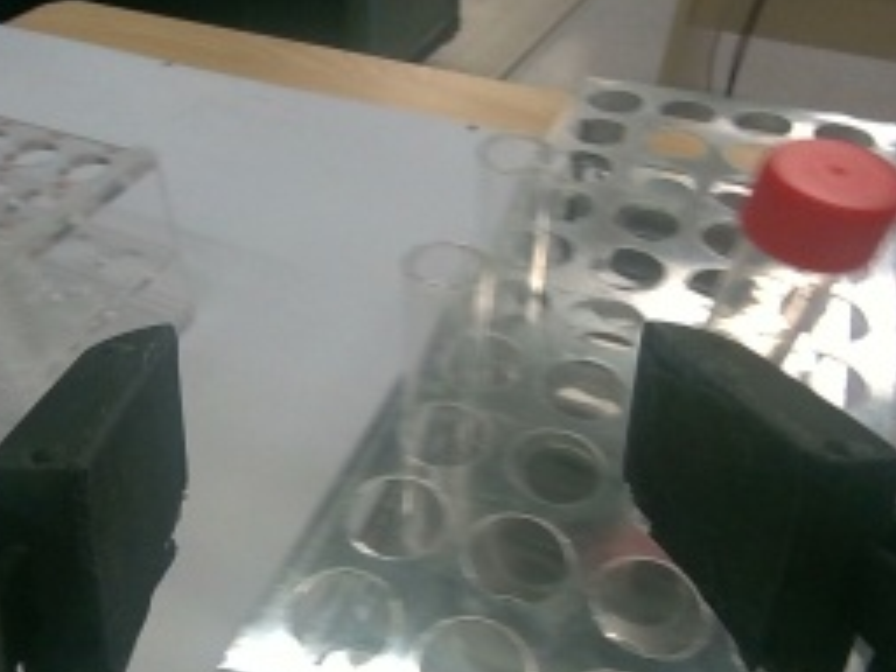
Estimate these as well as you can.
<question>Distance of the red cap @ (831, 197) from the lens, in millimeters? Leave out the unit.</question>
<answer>108</answer>
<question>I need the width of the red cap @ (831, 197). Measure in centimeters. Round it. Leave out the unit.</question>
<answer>2</answer>
